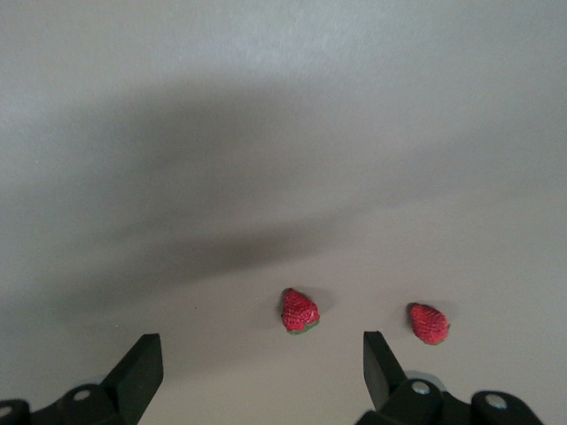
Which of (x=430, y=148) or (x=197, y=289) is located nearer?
(x=430, y=148)

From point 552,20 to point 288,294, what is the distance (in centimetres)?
27.6

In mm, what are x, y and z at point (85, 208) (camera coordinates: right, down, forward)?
(-149, -4, 254)

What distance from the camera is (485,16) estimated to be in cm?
22.8

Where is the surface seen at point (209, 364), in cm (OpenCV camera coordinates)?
(-7.2, 14.2, 32.2)

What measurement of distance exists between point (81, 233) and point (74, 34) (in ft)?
0.46

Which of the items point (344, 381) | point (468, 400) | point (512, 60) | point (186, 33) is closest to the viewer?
point (186, 33)

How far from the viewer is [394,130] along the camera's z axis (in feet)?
0.83

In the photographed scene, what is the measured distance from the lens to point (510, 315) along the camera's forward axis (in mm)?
331

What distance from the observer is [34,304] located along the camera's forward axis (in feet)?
0.92

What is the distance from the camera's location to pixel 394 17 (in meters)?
0.22

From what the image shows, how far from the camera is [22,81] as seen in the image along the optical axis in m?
0.22

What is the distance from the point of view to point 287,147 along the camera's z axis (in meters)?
0.25

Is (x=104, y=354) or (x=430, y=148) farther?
(x=104, y=354)

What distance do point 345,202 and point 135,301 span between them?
0.19 meters

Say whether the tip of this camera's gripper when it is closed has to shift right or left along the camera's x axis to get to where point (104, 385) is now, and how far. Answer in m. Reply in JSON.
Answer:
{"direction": "left", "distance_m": 0.050}

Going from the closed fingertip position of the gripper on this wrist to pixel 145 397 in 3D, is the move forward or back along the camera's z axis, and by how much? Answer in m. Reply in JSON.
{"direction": "back", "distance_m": 0.032}

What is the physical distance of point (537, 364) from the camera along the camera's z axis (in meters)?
0.36

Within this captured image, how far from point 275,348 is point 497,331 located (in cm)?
22.2

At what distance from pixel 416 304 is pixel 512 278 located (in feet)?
0.30

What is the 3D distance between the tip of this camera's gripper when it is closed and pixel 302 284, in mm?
136

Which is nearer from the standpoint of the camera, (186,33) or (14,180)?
(186,33)

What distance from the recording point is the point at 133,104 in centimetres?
23.0

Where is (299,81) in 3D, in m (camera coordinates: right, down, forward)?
(0.010, -0.091, 0.234)

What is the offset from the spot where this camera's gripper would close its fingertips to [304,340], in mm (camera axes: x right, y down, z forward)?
(28, 59, 157)

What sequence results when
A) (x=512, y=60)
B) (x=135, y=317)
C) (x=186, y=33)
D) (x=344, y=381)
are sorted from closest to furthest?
(x=186, y=33) < (x=512, y=60) < (x=135, y=317) < (x=344, y=381)

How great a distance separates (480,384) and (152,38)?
443 millimetres
